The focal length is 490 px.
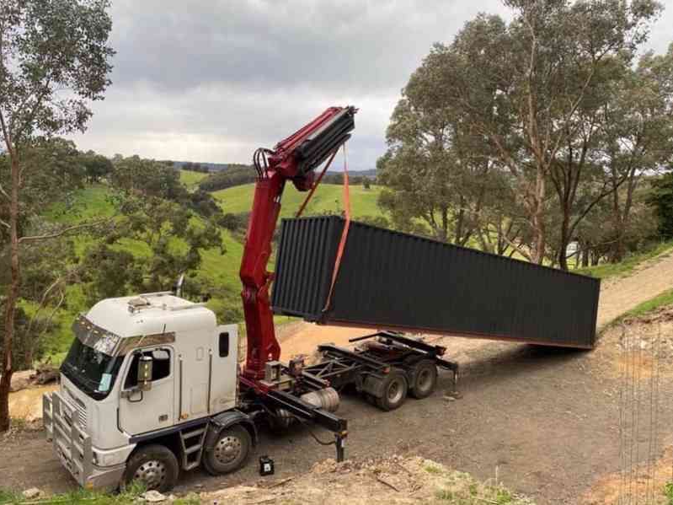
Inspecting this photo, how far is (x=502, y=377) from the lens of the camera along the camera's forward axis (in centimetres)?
1327

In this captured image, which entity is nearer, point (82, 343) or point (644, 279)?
point (82, 343)

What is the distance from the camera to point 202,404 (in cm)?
805

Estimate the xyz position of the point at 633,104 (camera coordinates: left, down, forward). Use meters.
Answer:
(-15.58, -7.73, 25.56)

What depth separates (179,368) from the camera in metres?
7.73

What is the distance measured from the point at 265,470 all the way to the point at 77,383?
332 cm

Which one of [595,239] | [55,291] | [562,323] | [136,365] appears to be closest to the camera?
[136,365]

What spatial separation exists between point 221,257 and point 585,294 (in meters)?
40.5

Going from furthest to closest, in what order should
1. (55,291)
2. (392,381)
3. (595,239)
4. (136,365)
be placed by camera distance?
1. (595,239)
2. (55,291)
3. (392,381)
4. (136,365)

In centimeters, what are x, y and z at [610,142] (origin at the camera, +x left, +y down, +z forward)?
(-1507, -608, 2686)

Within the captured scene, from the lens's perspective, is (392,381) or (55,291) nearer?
(392,381)

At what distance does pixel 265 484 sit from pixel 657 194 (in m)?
35.9

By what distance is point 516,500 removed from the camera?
630cm

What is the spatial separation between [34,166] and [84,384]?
6.23m

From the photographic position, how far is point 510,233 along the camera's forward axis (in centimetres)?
3556

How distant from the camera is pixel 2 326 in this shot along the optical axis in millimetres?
18609

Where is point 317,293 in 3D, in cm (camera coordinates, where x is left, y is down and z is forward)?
(36, 81, 955)

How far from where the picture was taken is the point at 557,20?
69.5 feet

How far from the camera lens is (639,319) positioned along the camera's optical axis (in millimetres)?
14954

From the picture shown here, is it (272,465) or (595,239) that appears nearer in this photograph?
(272,465)

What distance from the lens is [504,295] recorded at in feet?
40.1

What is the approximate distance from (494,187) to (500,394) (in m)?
17.1

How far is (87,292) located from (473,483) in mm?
23816
